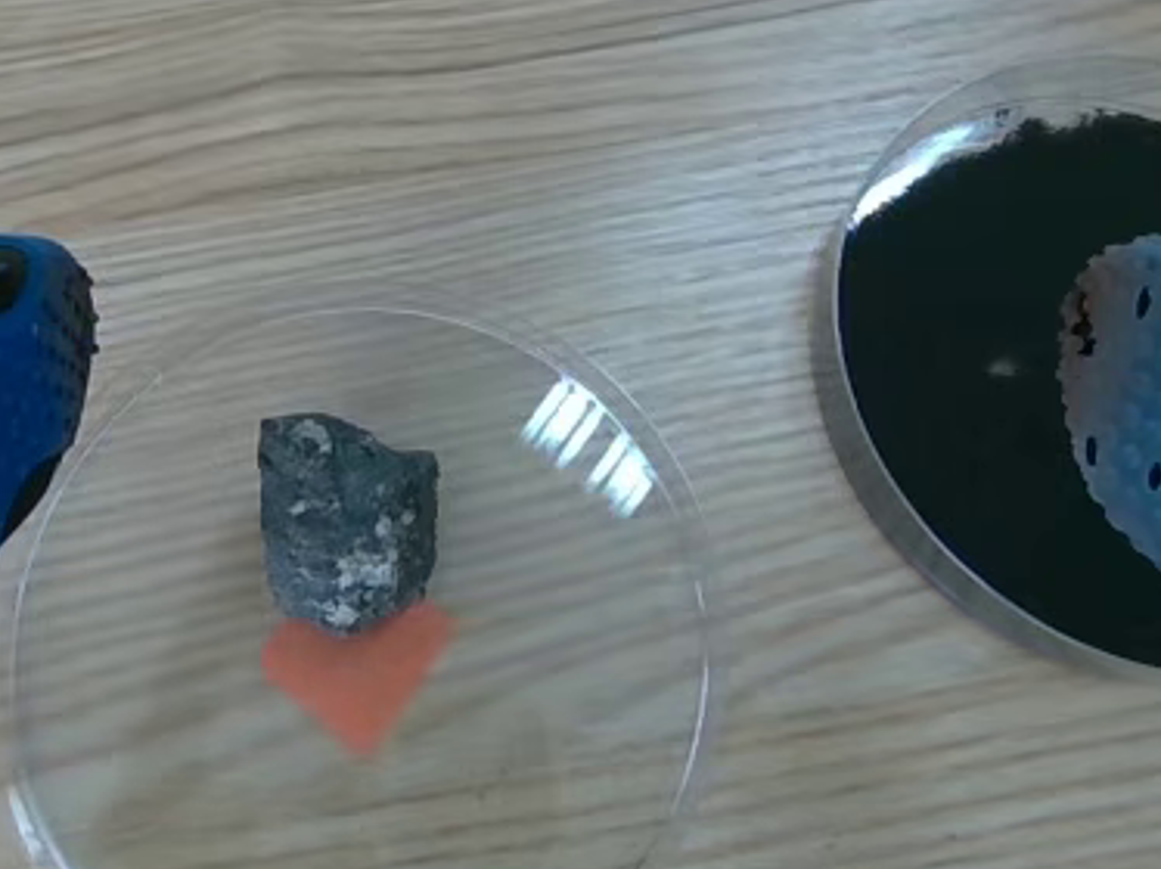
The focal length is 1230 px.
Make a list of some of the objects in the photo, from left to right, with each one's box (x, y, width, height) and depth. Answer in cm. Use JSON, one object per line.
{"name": "dark gray rock", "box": [258, 413, 180, 223], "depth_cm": 14.9}
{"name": "orange tape", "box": [261, 602, 192, 155], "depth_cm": 16.3}

